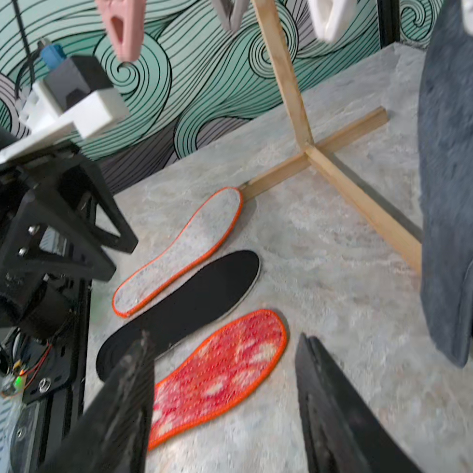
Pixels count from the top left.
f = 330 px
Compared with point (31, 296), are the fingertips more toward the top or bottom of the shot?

Bottom

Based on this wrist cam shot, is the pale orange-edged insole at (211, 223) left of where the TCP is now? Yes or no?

Yes

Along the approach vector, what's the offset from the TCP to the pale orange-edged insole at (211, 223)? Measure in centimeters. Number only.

38.9

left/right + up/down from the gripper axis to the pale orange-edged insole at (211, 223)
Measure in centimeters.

left 1.3, down 18.9

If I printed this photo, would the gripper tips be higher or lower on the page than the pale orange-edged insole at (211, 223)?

Lower

